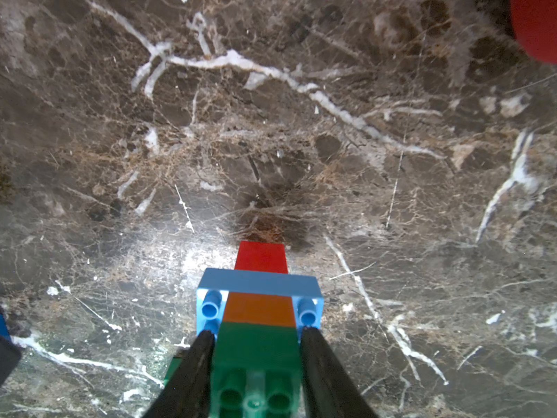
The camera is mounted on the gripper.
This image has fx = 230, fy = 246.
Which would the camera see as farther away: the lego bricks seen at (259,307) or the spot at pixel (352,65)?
The farther one is the spot at pixel (352,65).

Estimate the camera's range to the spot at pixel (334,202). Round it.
17 cm.

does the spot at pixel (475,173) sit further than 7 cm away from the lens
yes

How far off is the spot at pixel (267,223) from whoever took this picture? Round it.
Estimated at 17 cm.

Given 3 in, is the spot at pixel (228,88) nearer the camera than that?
no

